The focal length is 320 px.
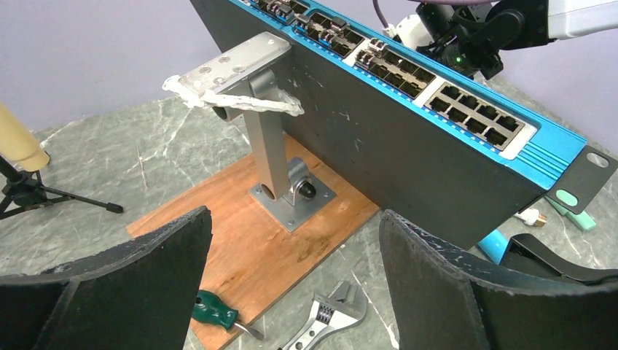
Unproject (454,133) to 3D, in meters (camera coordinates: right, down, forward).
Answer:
(0.097, -0.029, 0.207)

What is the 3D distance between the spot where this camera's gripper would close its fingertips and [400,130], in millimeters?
144

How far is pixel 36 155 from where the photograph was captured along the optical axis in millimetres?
326

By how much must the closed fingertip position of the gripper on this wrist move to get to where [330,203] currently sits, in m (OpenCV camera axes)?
(0.041, 0.023, 0.340)

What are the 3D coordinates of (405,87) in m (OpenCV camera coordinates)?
(0.071, -0.065, 0.230)

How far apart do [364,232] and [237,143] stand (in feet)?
0.919

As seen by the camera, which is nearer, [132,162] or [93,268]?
[93,268]

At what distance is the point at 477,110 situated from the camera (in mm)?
211

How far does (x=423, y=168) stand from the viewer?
27.4 centimetres

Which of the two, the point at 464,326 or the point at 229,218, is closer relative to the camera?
the point at 464,326

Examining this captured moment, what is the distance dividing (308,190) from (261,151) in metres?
0.116

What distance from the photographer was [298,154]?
54.9cm

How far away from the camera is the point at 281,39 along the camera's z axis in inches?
11.20

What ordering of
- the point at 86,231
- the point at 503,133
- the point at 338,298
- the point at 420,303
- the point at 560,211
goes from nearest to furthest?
1. the point at 420,303
2. the point at 503,133
3. the point at 338,298
4. the point at 86,231
5. the point at 560,211

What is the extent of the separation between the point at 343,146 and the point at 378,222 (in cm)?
15.4

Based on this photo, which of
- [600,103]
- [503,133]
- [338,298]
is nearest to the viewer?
[503,133]

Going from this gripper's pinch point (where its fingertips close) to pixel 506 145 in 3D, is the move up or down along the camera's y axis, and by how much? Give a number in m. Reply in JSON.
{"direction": "up", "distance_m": 0.037}

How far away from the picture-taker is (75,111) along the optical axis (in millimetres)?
586

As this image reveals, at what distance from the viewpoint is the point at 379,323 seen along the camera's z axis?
15.60 inches

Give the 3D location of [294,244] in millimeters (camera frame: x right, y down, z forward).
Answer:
(-20, 95, 444)

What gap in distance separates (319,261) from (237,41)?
0.304 m

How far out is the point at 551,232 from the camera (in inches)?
19.47

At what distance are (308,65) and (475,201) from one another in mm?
184

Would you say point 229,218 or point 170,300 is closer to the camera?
point 170,300

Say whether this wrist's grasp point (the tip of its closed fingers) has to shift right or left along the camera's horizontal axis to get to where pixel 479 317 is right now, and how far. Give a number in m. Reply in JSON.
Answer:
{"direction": "right", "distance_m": 0.041}

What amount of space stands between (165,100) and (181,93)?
451 millimetres

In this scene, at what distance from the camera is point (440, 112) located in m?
0.216
